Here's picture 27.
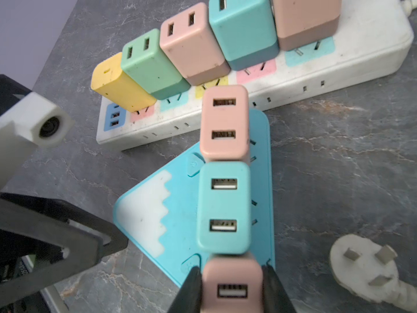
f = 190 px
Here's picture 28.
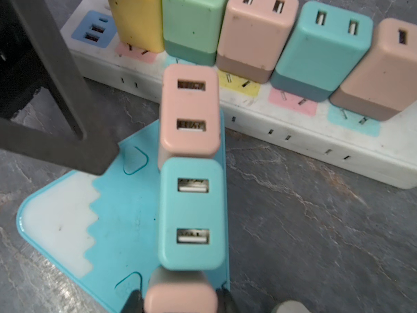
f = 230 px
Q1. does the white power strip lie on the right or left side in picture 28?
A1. right

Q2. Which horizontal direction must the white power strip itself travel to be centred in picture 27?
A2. left

